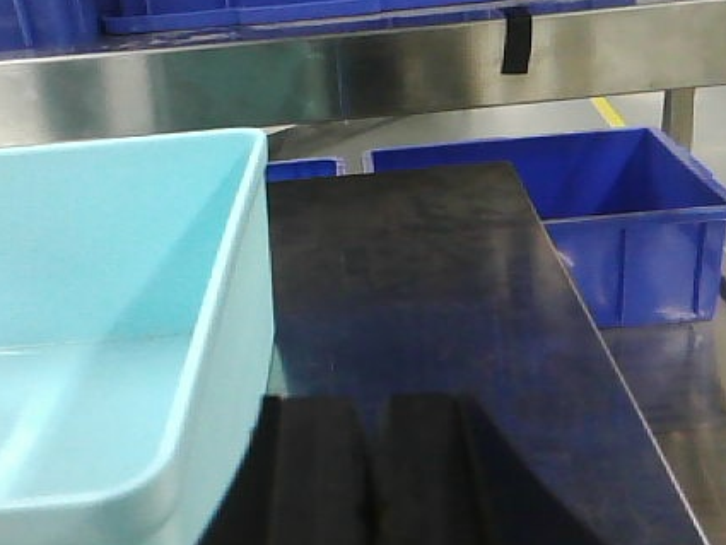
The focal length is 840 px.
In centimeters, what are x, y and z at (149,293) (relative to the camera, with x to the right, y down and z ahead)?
(-10.4, 1.0, 41.3)

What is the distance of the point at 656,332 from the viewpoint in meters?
1.02

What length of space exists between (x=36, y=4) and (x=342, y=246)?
0.30m

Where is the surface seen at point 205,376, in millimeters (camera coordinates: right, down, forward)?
(-41, 27, 223)

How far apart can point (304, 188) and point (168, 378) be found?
0.23 m

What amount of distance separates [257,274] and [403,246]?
180 mm

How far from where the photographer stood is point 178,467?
194mm

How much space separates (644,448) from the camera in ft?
1.07

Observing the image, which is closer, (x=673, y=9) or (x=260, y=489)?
(x=260, y=489)

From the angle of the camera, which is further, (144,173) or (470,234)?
(470,234)

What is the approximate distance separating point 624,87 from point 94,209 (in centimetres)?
35.6

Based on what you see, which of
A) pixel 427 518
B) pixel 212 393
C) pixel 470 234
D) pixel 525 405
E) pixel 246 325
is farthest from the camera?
pixel 470 234

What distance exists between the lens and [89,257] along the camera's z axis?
1.323 feet

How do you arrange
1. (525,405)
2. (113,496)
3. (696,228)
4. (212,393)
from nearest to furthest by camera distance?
(113,496)
(212,393)
(525,405)
(696,228)

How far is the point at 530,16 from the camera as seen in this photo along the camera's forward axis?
53.6 centimetres

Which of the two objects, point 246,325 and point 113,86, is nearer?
point 246,325

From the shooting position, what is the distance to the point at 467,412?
10.6 cm

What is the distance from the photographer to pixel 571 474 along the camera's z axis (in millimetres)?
320

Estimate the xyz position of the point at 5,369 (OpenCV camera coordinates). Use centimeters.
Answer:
(-17.0, 4.6, 40.8)

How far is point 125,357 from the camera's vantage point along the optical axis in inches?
16.08

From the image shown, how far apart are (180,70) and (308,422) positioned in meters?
0.49

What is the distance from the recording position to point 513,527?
0.278 ft

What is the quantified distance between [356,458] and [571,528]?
0.03m
